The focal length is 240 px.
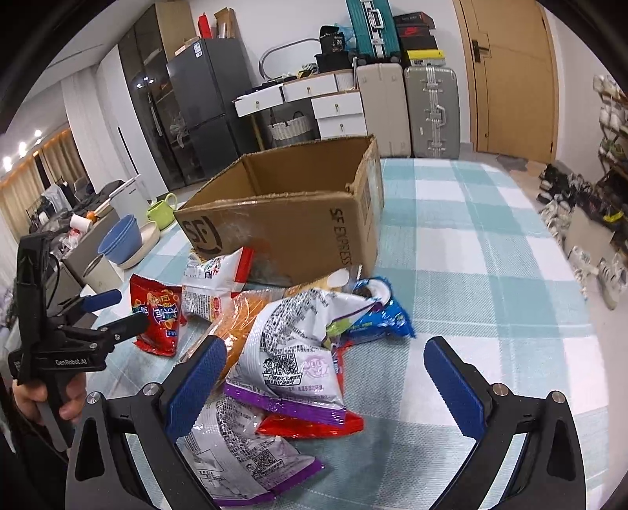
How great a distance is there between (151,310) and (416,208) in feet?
1.23

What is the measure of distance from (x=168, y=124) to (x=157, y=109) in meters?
0.29

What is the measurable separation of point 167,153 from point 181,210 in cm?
312.9

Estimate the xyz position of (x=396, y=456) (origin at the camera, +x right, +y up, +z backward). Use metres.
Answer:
(0.048, -0.126, -0.124)

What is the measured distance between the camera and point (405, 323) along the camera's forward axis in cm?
17.6

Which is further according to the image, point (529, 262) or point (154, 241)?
point (154, 241)

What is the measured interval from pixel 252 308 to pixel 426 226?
0.23 meters

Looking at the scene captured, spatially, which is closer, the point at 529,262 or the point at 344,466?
the point at 344,466

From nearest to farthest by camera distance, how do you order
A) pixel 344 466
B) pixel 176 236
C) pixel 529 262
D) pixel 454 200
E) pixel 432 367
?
pixel 432 367
pixel 344 466
pixel 529 262
pixel 454 200
pixel 176 236

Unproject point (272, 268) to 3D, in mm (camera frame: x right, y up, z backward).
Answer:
(-54, 3, -241)

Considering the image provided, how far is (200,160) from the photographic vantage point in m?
2.14

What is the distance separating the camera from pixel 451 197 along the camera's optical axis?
13.24 inches

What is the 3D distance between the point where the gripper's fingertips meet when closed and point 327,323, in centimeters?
0.9

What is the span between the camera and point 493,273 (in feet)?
0.70

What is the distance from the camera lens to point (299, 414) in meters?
0.11

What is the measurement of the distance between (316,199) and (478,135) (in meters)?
2.35

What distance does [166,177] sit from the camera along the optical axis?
259.7cm

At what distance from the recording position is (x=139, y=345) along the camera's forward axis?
0.768 ft

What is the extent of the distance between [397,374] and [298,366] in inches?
3.71

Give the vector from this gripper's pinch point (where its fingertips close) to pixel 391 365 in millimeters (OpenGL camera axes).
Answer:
(51, -38, -47)

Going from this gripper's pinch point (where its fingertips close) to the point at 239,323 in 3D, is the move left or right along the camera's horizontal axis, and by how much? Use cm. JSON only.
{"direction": "left", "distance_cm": 7.0}

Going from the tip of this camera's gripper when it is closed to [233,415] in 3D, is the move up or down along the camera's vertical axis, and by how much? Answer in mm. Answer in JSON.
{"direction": "down", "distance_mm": 58}

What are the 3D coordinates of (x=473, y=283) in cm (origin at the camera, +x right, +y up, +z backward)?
(15.1, -1.2, -21.3)

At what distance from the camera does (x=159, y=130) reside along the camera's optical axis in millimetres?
2049

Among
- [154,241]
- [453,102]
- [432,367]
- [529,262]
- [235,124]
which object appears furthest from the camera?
[235,124]

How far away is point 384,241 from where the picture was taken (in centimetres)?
28.8

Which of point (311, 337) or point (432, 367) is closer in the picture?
point (432, 367)
